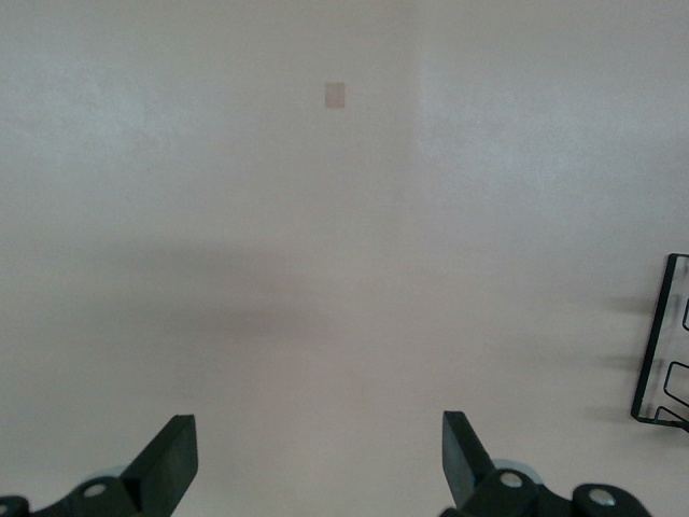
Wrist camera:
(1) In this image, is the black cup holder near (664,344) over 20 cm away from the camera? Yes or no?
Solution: yes
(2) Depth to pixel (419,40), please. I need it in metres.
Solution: 0.490 m
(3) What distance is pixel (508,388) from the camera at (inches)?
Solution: 22.0 in
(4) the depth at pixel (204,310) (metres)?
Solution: 0.558 m
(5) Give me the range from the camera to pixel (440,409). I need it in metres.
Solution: 0.567 m
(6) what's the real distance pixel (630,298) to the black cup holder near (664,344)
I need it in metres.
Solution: 0.078 m
